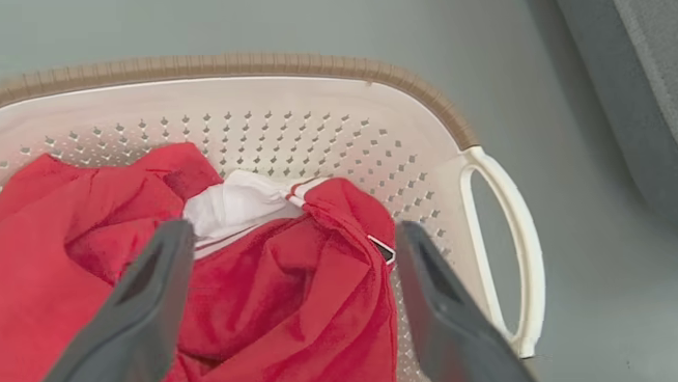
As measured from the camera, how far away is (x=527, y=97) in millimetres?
532

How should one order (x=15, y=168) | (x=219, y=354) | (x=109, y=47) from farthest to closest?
1. (x=109, y=47)
2. (x=219, y=354)
3. (x=15, y=168)

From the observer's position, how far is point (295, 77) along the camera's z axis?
1.014 feet

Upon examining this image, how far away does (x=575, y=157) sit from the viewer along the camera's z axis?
0.53m

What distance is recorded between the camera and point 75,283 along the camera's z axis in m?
0.24

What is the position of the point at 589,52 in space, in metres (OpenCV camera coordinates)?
(0.229, -0.127, 0.490)

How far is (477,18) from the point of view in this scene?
54.6cm

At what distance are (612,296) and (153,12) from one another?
50.0 centimetres

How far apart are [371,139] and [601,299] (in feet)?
0.97

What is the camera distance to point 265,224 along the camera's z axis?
0.39 m

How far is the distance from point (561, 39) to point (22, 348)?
569 millimetres

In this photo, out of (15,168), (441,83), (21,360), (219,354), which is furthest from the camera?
(441,83)

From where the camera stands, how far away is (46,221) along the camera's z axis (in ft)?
0.81

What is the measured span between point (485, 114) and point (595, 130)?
0.410 ft

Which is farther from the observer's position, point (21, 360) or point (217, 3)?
point (217, 3)

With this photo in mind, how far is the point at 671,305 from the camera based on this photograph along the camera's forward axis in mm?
510

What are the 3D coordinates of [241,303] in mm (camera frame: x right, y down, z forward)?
(-69, 80, 349)

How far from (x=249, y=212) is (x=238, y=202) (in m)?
0.01

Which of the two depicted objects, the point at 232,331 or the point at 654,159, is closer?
the point at 232,331

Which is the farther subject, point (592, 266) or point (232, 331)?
point (592, 266)

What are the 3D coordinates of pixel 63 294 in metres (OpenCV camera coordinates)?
(-0.135, 0.051, 0.233)

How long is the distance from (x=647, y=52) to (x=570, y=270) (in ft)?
0.65

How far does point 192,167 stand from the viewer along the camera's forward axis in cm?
34.9
